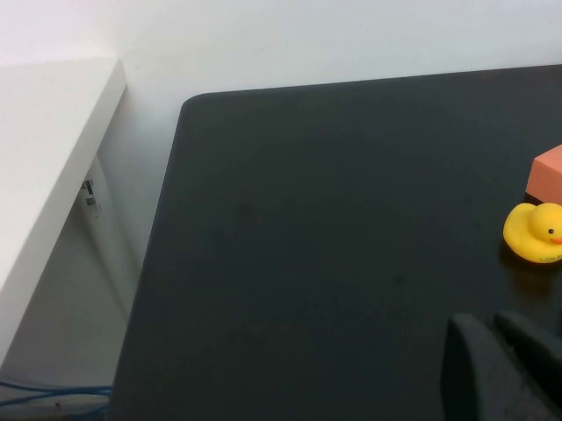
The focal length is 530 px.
front-most of pixel (400,341), pixel (210,148) - Pixel (400,341)
pixel (19,265) distance from lens - 40.4 centimetres
pixel (157,88) distance from lens - 70.2 centimetres
pixel (222,281) depth value - 43.3 centimetres
